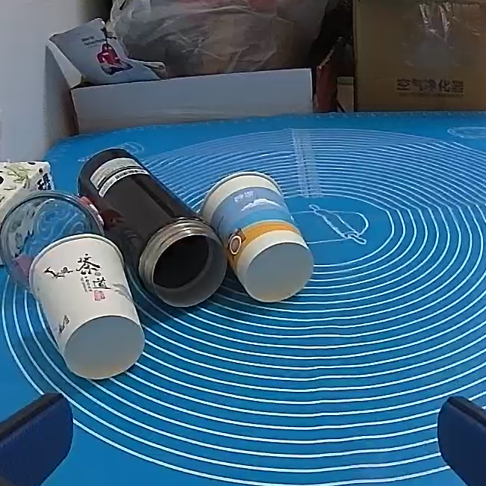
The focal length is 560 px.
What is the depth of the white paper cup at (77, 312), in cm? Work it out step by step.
Actual size ~ 5.5 cm
Edges: (48, 326), (129, 288)
Apparent size = sqrt((129 - 48)**2 + (326 - 288)**2) = 89 px
Distance from the camera = focal length * actual size / apparent size = 560 * 5.5 / 89 = 34.6 cm
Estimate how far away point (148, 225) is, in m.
0.383
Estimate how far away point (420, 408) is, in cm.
29.4
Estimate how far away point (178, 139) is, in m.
0.713
